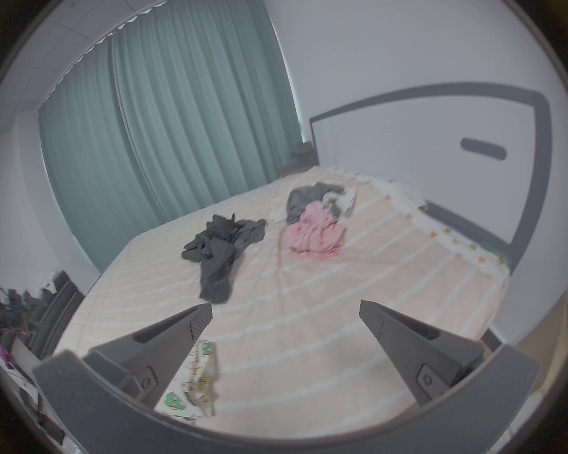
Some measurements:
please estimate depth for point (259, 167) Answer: ~158.2 centimetres
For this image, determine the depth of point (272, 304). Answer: ~36.7 centimetres
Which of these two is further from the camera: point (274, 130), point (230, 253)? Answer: Point (274, 130)
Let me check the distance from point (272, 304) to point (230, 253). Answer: ~22.4 centimetres
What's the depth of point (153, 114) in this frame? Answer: ~102.9 centimetres
